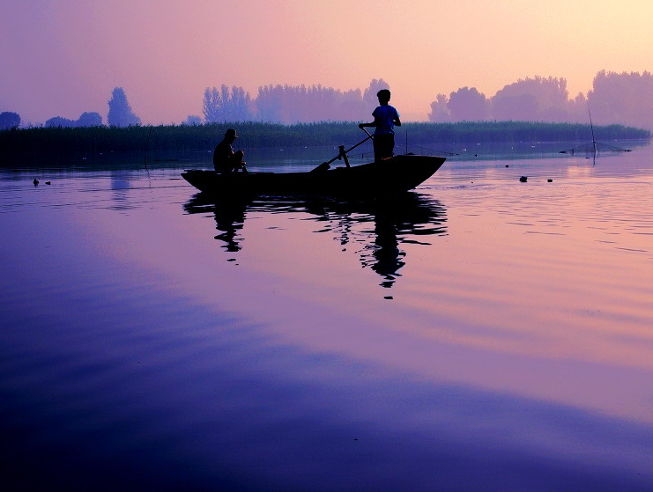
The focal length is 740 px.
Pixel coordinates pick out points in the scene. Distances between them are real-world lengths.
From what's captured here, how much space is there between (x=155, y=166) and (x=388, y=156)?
1185 inches

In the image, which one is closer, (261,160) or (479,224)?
(479,224)

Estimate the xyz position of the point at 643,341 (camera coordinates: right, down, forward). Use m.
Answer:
(2.80, 0.84, 6.55)

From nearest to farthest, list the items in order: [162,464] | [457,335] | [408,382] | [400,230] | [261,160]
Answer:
[162,464], [408,382], [457,335], [400,230], [261,160]

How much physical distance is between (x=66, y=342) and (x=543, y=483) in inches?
184

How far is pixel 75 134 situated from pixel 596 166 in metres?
43.7

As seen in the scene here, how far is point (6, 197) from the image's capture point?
23.9 metres

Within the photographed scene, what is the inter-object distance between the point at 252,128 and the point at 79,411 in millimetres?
71559

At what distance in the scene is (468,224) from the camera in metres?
15.0

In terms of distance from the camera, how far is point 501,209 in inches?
700

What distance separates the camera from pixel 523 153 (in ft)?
194

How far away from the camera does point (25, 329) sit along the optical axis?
7.51m

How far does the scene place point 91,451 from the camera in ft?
14.7

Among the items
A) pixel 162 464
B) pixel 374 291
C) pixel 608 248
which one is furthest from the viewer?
pixel 608 248

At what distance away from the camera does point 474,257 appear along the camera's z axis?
439 inches

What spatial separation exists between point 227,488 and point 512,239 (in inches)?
382

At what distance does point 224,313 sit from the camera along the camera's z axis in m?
7.95

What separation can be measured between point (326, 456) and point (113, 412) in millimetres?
1659

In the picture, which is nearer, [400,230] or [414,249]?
[414,249]

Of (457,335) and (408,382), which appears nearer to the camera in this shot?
(408,382)

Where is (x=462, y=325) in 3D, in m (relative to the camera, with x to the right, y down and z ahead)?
(1.33, 0.77, 7.27)

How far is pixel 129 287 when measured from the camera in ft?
31.5

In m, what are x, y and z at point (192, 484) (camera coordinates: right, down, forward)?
(-0.73, 1.30, 4.08)
